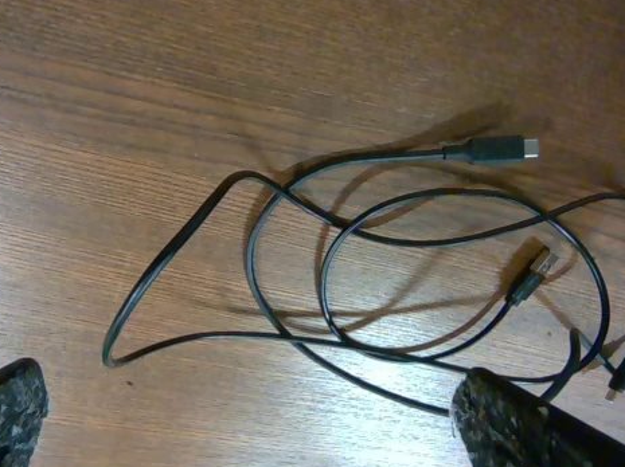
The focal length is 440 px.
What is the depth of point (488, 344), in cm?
25.9
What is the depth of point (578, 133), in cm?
21.1
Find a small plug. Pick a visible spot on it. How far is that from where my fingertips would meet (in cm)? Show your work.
Where the fingertips would meet: at (256, 387), depth ≈ 9.5 cm
Small plug: at (532, 277), depth ≈ 23.6 cm
Ahead = object depth - fingertip depth = 23.6 - 9.5 = 14.1 cm
Right of the fingertips ≈ 14.9 cm
Down from the fingertips ≈ -1.0 cm
Straight-line distance = √(ahead² + right² + down²) = √(14.1² + 14.9² + (-1.0)²) = 20.5 cm
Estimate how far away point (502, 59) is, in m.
0.195
